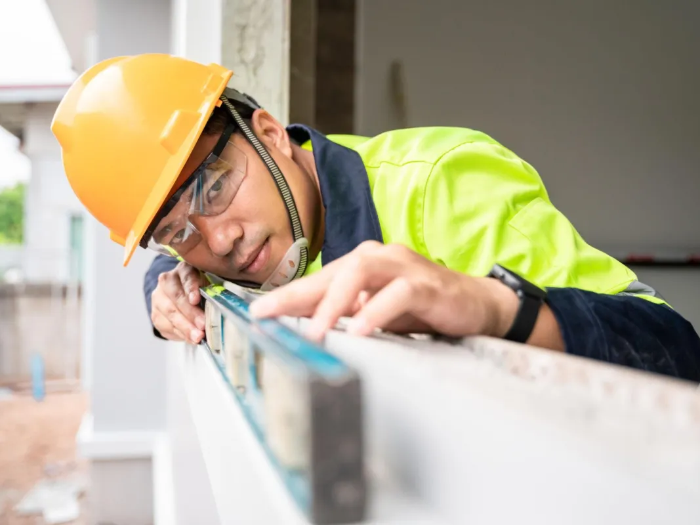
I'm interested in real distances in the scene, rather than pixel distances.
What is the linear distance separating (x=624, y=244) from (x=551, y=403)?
479 cm

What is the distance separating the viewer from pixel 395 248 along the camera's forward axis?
0.70 m

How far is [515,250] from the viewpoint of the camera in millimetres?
1155

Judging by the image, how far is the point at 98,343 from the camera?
3.76 metres

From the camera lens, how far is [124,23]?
3.71 metres

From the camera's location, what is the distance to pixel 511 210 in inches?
48.8

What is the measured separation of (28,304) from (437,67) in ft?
33.6

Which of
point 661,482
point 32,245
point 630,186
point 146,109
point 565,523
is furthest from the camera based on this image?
point 32,245

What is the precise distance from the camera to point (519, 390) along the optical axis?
0.36 m

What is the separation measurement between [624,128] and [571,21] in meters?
0.95

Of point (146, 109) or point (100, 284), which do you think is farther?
point (100, 284)

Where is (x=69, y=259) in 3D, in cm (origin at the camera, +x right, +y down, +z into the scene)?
(-673, -7, 1367)

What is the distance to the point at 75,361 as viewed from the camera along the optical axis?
1120 centimetres

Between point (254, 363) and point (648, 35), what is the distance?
4.95m

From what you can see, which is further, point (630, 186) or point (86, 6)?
point (86, 6)

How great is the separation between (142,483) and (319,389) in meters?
4.05

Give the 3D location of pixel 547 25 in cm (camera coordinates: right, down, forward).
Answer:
(150, -180, 424)

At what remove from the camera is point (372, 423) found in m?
0.47

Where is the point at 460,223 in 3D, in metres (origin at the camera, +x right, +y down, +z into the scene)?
(0.26, -0.09, 1.31)

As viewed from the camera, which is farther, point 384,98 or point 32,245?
point 32,245

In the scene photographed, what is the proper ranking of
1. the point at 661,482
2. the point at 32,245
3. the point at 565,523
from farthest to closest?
the point at 32,245 > the point at 565,523 > the point at 661,482

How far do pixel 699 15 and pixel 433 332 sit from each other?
5105 mm

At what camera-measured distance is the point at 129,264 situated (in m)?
3.67
